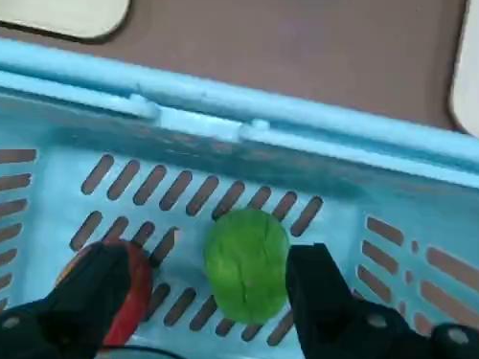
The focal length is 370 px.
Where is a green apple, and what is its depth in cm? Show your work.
Position in the image: (247, 266)
Opposite edges: (246, 209), (246, 325)
Size in pixels = 325 - 209 = 116 px
Physical size ~ 7.7 cm
Distance = focal length * physical size / size in pixels = 370 * 7.7 / 116 = 24.6 cm
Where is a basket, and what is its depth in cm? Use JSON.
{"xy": [213, 103], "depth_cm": 12.8}
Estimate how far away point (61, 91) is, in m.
0.129
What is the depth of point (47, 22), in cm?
30.1
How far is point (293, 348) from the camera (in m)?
0.304
